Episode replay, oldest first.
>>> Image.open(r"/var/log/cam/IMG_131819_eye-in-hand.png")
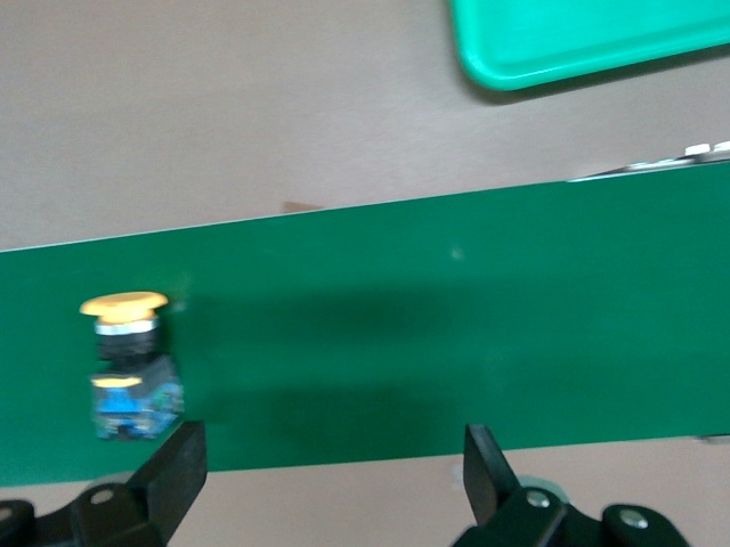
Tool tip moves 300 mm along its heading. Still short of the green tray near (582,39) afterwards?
No
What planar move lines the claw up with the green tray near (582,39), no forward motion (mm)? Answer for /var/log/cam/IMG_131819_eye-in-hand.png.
Right by 152 mm / up by 198 mm
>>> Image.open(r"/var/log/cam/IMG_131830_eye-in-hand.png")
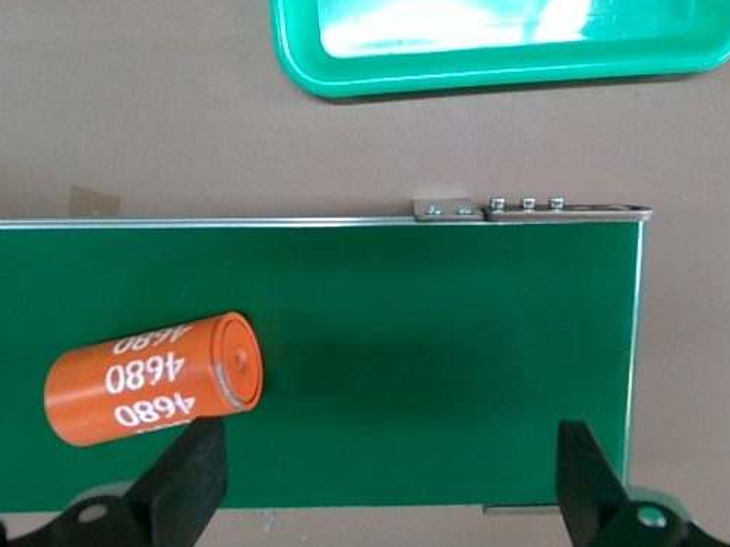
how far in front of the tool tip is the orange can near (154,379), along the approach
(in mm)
Approximately 84 mm
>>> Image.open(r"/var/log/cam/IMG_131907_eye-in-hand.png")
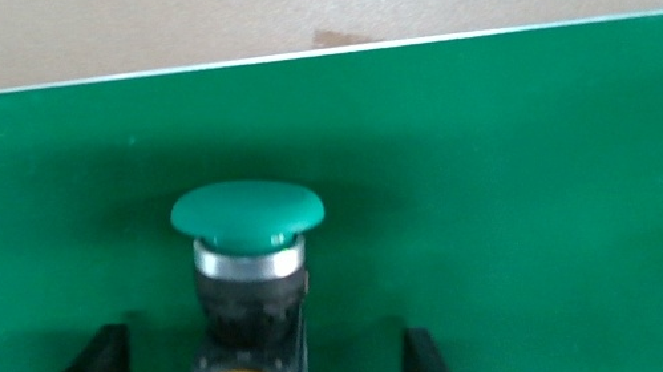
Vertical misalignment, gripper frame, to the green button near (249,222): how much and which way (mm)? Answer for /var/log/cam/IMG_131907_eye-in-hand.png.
Up by 47 mm
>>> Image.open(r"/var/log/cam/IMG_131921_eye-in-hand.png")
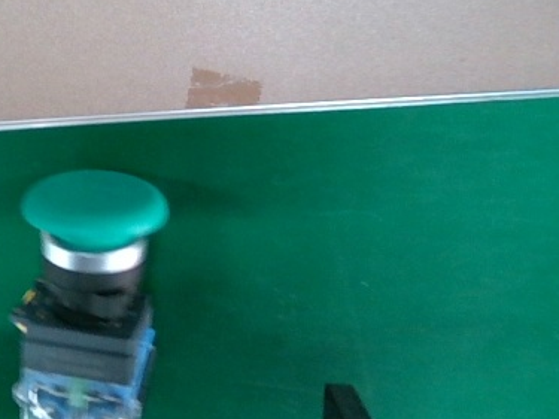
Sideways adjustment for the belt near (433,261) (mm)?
Right by 83 mm
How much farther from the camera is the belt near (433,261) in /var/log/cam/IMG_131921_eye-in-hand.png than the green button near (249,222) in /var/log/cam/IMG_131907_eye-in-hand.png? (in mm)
46 mm
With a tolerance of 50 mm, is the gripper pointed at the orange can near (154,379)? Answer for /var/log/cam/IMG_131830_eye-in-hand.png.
No
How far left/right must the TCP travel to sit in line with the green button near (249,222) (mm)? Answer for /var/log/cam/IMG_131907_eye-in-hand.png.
Left by 3 mm
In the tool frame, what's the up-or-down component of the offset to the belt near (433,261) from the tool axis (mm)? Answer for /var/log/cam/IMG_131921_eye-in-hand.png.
Up by 36 mm
